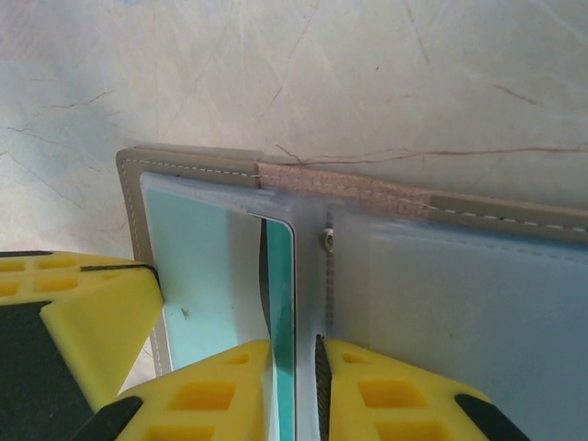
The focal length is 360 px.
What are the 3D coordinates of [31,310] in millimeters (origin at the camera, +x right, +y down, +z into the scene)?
(-60, 20, 83)

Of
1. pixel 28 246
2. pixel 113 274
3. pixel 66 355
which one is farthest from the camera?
pixel 28 246

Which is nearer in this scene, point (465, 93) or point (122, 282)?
point (465, 93)

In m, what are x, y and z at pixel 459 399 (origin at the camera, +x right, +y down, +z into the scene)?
(0.029, 0.030, 0.061)

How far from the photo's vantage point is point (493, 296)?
64 millimetres

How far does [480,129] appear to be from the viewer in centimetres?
6.4

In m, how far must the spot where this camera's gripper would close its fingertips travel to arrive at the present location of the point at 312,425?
0.03

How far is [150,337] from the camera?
0.16m

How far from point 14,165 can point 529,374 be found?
0.712ft

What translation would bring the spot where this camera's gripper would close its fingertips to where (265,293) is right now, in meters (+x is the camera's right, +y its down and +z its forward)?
(-0.008, -0.016, 0.001)

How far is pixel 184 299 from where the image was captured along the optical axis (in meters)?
0.12

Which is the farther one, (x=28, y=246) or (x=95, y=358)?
(x=28, y=246)

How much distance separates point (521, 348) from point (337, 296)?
37 millimetres

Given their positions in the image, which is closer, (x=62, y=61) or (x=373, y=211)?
(x=373, y=211)

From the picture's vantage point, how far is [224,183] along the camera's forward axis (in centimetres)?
9.9

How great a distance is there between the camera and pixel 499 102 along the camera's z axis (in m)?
0.06

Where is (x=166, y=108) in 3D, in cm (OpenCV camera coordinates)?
(-3.6, -3.3, 10.4)

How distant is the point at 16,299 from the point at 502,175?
111 mm

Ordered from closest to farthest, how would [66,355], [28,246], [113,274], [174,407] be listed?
[174,407] < [66,355] < [113,274] < [28,246]

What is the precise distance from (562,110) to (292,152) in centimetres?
5.2

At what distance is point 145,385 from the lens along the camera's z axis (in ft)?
0.22

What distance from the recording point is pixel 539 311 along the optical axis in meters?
0.06

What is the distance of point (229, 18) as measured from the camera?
8.2 cm

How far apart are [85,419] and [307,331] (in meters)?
0.06

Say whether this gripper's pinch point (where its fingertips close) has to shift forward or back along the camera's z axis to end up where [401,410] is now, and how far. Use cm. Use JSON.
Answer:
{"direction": "back", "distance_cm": 3.5}

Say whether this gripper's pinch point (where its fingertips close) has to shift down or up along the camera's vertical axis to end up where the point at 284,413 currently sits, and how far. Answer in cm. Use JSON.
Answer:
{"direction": "down", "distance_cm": 2.1}
